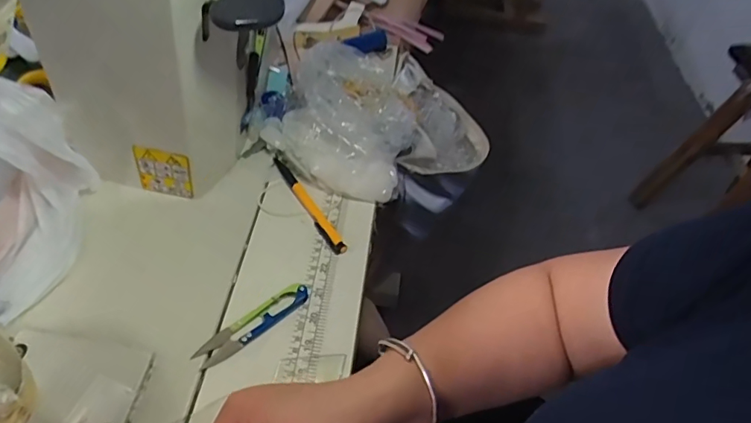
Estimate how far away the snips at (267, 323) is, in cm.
42.9
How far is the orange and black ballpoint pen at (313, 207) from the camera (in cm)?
51.8
